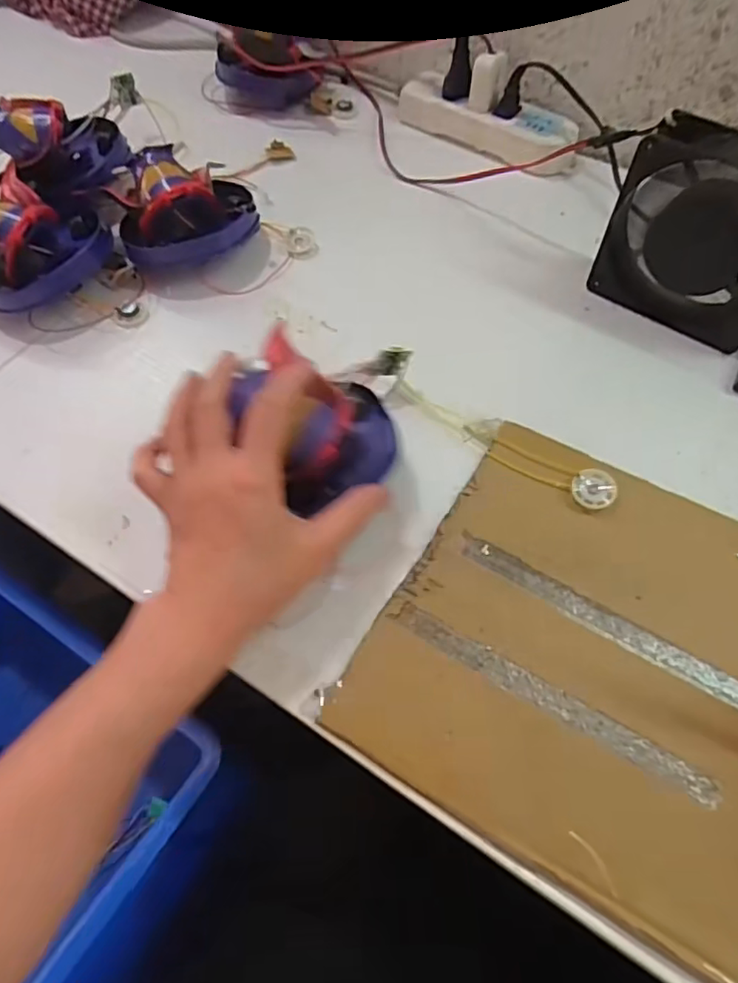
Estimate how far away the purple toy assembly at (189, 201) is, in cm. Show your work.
Endpoints: (120, 223), (259, 223)
True size ~ 11.1 cm
Size in pixels = 259 - 120 = 139 px
Focal length ~ 590 px
Distance from the camera = focal length * true size / size in pixels = 590 * 11.1 / 139 = 47.1 cm
